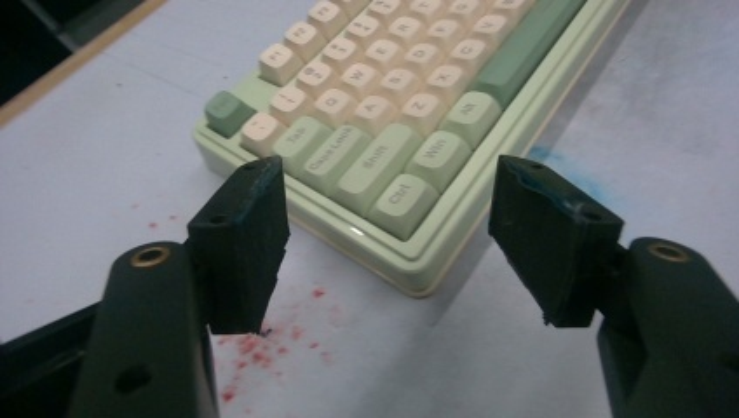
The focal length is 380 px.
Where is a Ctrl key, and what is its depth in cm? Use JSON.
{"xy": [401, 208], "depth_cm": 13.3}
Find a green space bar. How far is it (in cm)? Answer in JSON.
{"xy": [506, 72], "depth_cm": 15.6}
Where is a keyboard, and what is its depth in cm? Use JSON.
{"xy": [401, 89], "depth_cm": 16.3}
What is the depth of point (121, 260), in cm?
7.3
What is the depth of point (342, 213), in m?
0.14
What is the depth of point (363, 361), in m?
0.14
